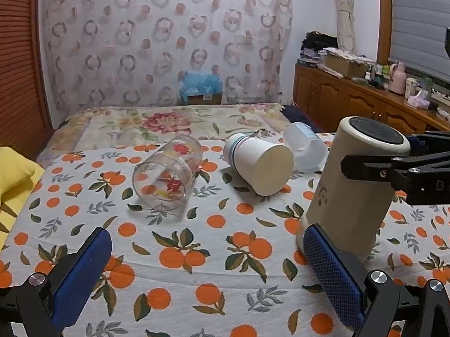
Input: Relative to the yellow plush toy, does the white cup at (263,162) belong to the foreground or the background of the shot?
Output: the foreground
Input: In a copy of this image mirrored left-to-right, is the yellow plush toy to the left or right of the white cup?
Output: right
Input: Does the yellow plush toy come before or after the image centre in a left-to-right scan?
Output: before
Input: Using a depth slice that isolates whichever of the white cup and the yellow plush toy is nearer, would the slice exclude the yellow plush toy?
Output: yes
